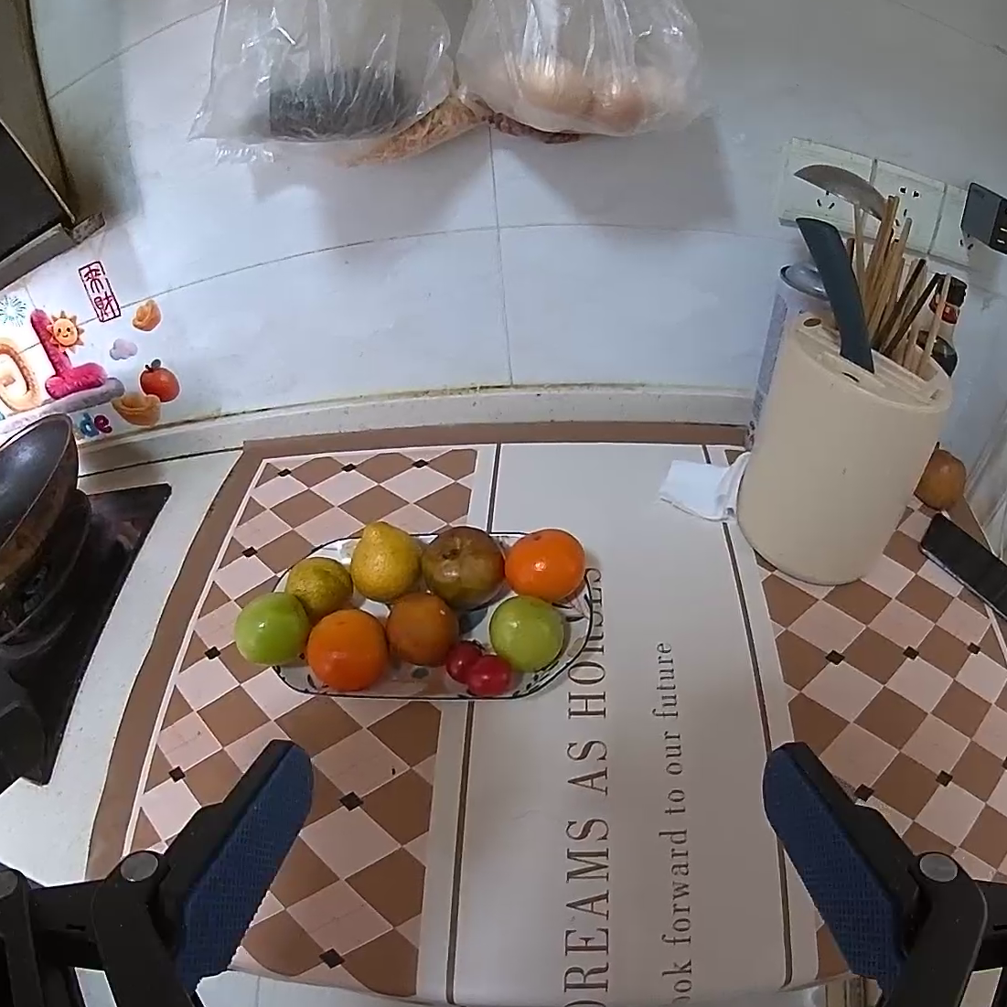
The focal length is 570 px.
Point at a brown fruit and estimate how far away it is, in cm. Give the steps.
Location: (420, 619)
Edges: (386, 629), (458, 629)
Apparent span = 458 - 386 = 72 px
Actual span: about 5.3 cm
Depth = focal length * actual span / apparent span = 570 * 5.3 / 72 = 42.0 cm
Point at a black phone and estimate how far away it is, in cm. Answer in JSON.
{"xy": [948, 545], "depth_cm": 48.1}
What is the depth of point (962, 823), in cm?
32.5
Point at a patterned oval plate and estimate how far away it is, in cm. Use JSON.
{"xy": [404, 681], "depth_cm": 42.2}
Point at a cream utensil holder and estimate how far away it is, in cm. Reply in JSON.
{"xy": [841, 450], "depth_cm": 36.4}
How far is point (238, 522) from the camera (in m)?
0.555
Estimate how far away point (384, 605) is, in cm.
45.5
